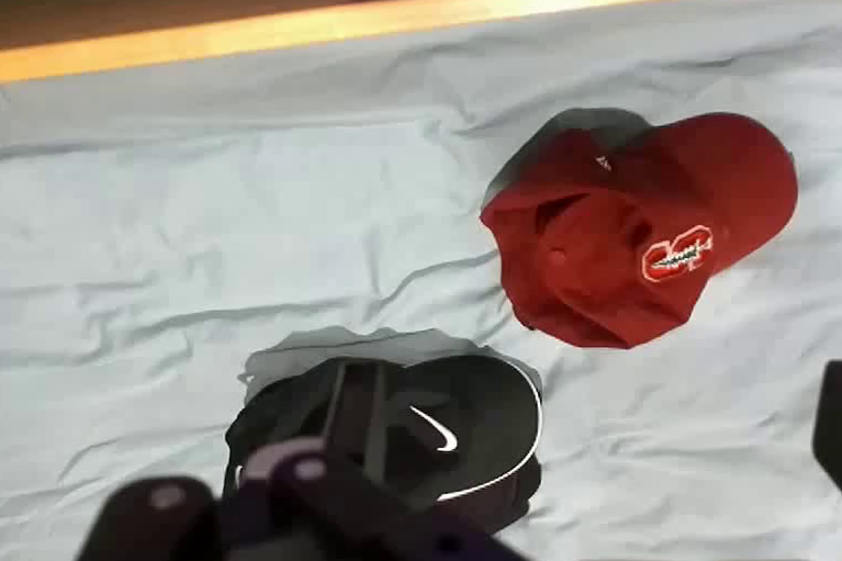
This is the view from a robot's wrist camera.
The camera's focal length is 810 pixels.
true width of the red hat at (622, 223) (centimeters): 16
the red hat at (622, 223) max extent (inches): 9
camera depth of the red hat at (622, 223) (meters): 0.59
